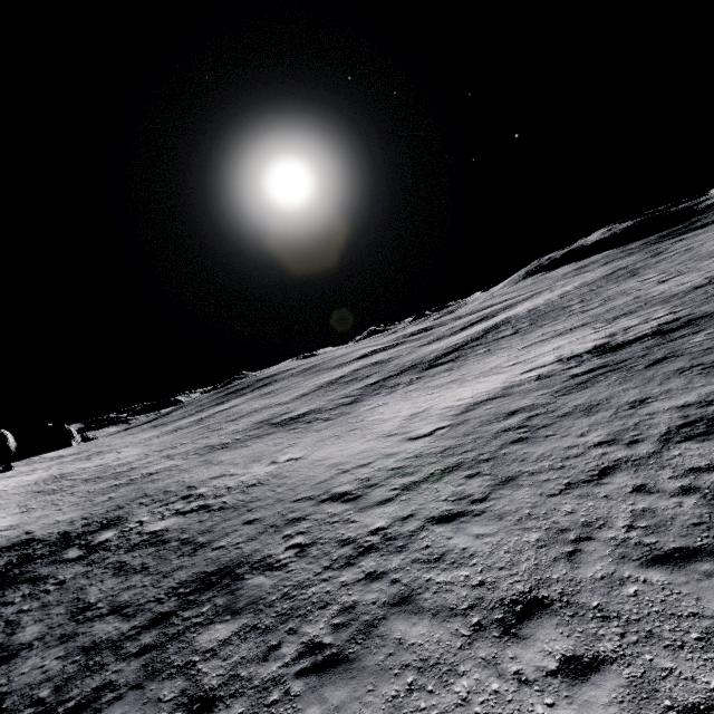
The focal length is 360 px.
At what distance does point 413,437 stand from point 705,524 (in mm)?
10313

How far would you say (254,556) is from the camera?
10.7 meters

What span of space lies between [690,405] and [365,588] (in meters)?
9.54

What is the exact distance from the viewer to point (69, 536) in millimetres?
18812

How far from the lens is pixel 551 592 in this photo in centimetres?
565

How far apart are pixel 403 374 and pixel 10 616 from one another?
28.4 m

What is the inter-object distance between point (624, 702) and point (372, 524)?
635 centimetres

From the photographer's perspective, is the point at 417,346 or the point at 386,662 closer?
the point at 386,662

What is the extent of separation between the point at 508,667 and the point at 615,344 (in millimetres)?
17325

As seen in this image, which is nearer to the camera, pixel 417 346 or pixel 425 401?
pixel 425 401

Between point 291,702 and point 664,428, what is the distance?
32.5 feet

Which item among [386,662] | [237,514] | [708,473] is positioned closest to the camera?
[386,662]

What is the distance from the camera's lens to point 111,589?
39.4ft

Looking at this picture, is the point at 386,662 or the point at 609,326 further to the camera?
the point at 609,326

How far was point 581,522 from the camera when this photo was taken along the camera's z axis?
6.85 metres

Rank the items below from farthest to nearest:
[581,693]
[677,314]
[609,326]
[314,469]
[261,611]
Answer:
[609,326], [677,314], [314,469], [261,611], [581,693]

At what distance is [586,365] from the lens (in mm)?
16312

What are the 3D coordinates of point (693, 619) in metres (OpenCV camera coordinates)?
(4.24, 3.31, 4.50)

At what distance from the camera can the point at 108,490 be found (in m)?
25.8

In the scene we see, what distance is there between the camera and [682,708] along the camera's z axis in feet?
12.3

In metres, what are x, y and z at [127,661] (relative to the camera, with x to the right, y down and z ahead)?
(-5.29, 7.02, 8.24)

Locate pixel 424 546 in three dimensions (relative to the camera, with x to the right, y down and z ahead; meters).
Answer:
(1.51, 4.24, 8.01)

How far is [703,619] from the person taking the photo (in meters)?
4.46
